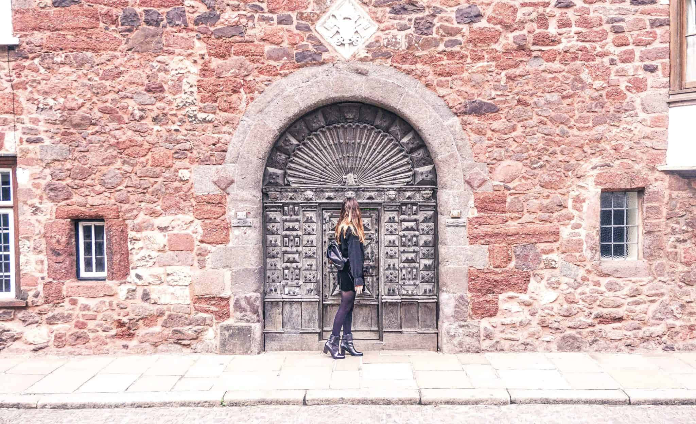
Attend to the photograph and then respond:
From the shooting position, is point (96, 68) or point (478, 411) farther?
point (96, 68)

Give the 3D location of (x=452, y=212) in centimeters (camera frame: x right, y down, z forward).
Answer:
(116, 1, 571)

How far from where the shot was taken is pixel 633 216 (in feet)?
19.4

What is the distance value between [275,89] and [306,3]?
1002 millimetres

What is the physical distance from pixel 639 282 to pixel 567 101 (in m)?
2.17

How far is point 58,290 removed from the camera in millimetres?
5762

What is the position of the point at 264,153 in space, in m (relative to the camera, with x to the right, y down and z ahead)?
(-0.94, -0.65, 5.77)

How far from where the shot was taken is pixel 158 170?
573 cm

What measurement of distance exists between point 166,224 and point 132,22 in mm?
2259

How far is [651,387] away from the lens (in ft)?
15.4

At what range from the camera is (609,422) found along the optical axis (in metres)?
4.14

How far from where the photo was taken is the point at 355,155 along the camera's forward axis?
598 cm

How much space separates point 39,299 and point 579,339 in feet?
19.9

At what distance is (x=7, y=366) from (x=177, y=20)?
13.6ft

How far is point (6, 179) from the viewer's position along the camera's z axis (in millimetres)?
5934

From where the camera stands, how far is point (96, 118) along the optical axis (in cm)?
572

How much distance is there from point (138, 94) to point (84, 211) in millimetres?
1438

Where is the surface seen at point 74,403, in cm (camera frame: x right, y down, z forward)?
(-242, 170, 455)

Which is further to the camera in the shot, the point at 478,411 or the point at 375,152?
the point at 375,152

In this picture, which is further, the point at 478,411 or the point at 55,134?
the point at 55,134

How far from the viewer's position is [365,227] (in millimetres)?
6008
